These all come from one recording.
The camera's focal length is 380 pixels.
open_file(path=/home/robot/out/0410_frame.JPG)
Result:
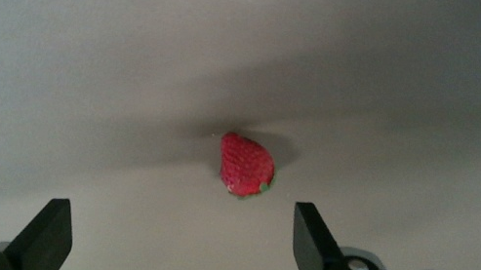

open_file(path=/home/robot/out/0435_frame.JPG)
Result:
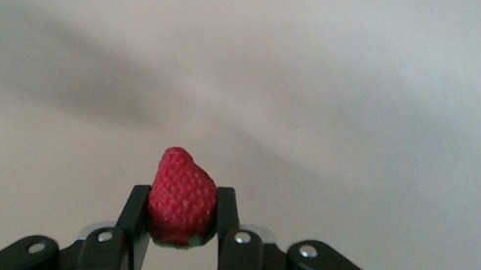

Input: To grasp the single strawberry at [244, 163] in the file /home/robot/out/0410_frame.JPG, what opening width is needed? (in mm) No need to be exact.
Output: 30 millimeters
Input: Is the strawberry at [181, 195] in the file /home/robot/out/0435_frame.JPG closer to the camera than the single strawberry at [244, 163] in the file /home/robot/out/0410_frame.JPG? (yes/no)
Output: yes
